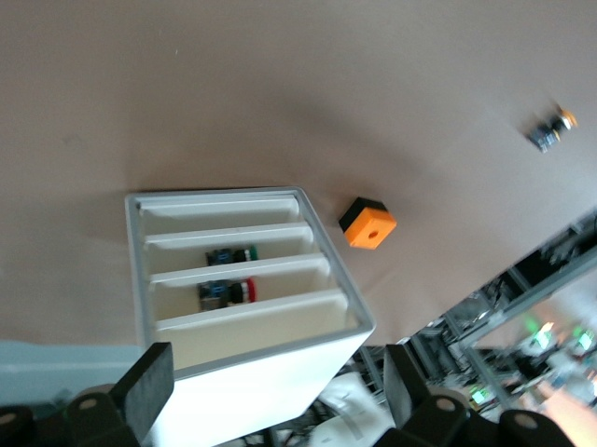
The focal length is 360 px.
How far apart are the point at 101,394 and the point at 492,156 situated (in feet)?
2.760

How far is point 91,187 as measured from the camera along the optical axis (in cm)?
51.1

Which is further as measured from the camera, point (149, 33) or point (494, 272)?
point (494, 272)

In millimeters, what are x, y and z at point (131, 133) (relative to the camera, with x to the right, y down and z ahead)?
(-224, -124, 472)

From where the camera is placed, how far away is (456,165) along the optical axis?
2.476ft

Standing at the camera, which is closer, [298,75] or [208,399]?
[208,399]

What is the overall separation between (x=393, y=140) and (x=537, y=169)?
47.2cm

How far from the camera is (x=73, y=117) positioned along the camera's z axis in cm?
43.4

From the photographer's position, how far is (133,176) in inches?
20.52

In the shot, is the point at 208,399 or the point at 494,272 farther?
the point at 494,272

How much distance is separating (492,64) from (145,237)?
60.6 cm

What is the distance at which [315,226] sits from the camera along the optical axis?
592mm

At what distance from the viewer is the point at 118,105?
44.1 centimetres

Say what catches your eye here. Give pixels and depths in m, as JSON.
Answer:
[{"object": "green-headed button", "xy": [244, 252], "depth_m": 0.568}, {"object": "red-headed button", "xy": [241, 291], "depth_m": 0.509}]

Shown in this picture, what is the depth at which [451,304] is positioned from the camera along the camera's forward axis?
4.574 feet

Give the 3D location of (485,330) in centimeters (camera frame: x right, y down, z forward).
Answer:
(100.9, 56.4, 196.9)

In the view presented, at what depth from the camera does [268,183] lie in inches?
24.39

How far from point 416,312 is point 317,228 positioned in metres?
0.895
